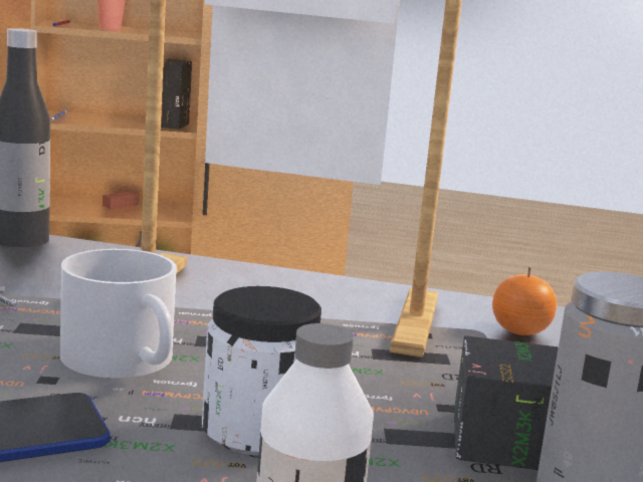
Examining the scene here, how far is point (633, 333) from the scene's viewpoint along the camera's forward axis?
1.895 ft

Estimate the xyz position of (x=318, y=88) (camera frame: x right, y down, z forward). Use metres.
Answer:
(-0.002, -0.142, 0.915)

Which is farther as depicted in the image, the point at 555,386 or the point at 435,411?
the point at 435,411

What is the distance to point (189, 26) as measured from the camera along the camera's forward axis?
8.194ft

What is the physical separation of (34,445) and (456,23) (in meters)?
0.494

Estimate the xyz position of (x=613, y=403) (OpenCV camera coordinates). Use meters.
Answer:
(0.176, 0.098, 0.589)

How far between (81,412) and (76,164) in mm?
1954

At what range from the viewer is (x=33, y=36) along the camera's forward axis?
3.405 ft

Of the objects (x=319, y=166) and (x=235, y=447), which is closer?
(x=235, y=447)

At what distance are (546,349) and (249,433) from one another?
232 mm

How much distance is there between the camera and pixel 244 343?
2.130 ft

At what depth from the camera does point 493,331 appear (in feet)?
3.109

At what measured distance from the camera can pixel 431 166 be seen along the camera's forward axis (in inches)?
35.14

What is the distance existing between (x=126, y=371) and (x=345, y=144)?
0.989ft

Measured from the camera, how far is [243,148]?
3.095 ft

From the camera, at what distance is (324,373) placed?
1.658ft

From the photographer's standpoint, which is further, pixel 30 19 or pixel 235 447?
pixel 30 19
